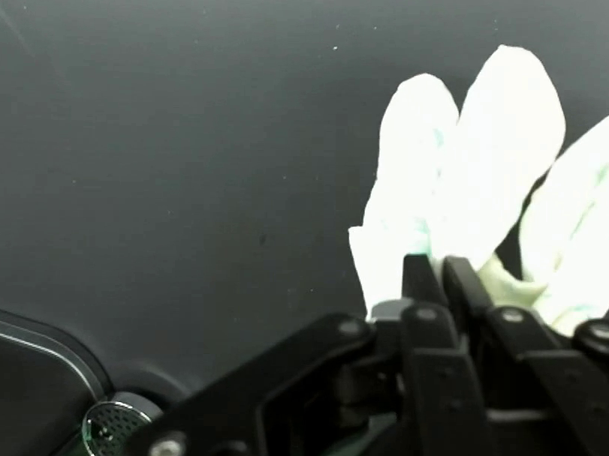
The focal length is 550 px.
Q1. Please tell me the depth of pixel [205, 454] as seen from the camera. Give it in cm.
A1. I'd say 8.5 cm.

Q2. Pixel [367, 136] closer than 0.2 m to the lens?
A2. no

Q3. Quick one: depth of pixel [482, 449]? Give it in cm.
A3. 7.6 cm, roughly.

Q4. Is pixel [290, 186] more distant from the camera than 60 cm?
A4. no

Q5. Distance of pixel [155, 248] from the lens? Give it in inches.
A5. Close to 18.1 in.

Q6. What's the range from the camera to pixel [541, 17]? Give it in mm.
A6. Pixel [541, 17] sits about 310 mm away.

